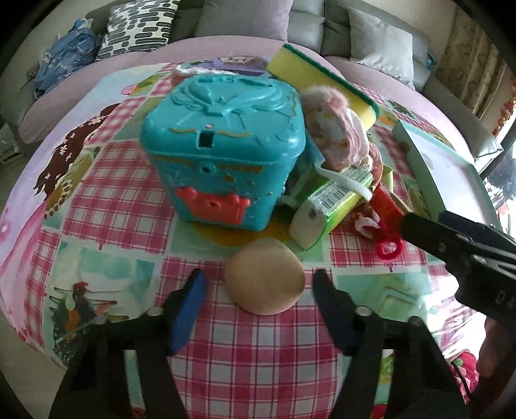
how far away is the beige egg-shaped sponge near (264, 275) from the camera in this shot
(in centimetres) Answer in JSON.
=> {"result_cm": 11.3}
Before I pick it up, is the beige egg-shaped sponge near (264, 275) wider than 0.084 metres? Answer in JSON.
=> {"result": false}
